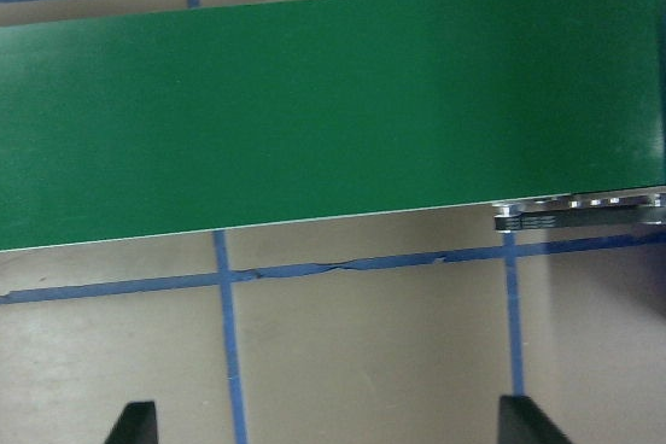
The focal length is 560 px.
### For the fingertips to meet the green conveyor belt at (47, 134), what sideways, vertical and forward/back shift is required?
16.8cm left, 8.7cm up, 21.9cm forward.

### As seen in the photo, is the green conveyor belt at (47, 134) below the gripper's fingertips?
No.

